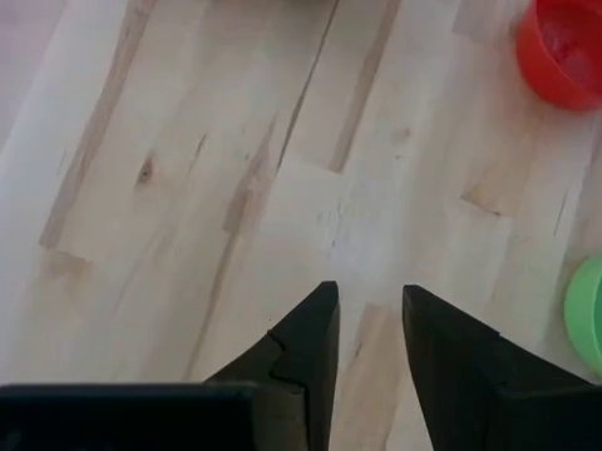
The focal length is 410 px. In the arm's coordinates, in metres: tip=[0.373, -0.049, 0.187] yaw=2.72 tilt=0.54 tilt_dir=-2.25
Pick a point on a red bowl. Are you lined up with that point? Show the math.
Red bowl: at (601, 44)
Spot straight below the gripper: (312, 301)
Error right in the image ≈ 0.227 m
Error up in the image ≈ 0.200 m
Image right, in the arm's axes = (cos(yaw), sin(yaw)) = (cos(2.72), sin(2.72)) = (-0.912, 0.409)
Image up, in the arm's axes = (-sin(yaw), cos(yaw)) = (-0.409, -0.912)
Move = error right · image right + error up · image up = 0.227 · (-0.912, 0.409) + 0.200 · (-0.409, -0.912) = (-0.289, -0.090) m
Goal = tip + move = (0.373, -0.049) + (-0.289, -0.090) = (0.084, -0.139) m
Distance to move = √((-0.289)² + (-0.090)²) = 0.303 m
Lined up (within 0.02 m)? 0.303 ≥ 0.02, so no
